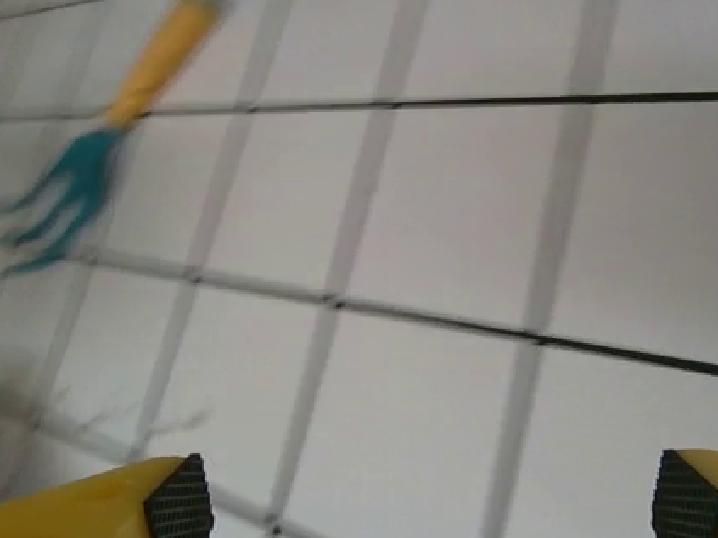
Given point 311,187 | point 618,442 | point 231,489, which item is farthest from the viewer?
point 311,187

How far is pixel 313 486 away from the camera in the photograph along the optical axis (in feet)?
0.95

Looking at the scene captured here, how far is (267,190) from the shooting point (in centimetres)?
35.7

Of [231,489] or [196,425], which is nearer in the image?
[231,489]

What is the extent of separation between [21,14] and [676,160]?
580 mm

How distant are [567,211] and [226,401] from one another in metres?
0.18

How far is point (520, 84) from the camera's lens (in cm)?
28.5

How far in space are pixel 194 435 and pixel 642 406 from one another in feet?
0.70

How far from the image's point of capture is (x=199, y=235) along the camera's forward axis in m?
0.38

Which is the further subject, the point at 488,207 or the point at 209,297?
the point at 209,297

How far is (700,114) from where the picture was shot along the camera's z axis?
236mm

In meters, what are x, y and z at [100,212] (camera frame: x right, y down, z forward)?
(-0.164, -0.036, 0.440)

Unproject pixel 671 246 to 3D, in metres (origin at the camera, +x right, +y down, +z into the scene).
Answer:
(0.112, -0.008, 0.231)

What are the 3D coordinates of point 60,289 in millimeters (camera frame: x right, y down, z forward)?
(-188, 12, 441)

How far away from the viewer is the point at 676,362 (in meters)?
0.22

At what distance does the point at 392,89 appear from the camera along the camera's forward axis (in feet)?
1.07

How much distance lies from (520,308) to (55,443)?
287 mm

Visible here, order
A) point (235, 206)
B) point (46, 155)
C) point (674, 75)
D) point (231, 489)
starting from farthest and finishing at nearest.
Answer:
point (46, 155) → point (235, 206) → point (231, 489) → point (674, 75)

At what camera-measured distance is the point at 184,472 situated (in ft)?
0.30

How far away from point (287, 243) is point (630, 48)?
0.18 metres

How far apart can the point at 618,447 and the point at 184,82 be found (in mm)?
337

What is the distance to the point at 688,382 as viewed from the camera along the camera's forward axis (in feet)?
0.71

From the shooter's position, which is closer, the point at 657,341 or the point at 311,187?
the point at 657,341
